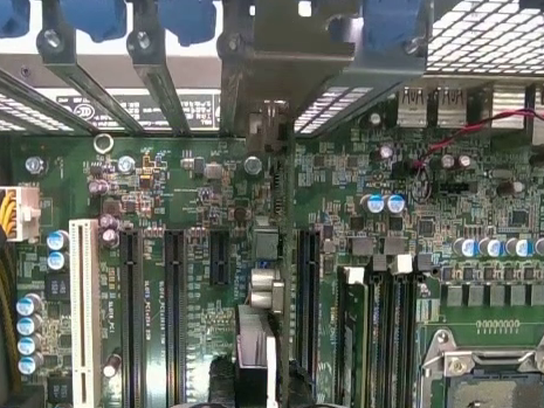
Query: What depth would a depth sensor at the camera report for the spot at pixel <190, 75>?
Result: 120 millimeters
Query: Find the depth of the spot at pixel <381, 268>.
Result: 204 millimeters
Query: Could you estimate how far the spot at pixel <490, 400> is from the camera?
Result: 228 millimeters
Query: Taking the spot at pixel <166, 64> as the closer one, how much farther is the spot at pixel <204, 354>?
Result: 104 millimeters
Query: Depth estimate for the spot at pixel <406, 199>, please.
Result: 224 millimeters
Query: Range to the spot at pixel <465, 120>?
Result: 212 millimeters
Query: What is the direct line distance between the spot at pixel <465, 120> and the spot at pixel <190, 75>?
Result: 140 millimeters
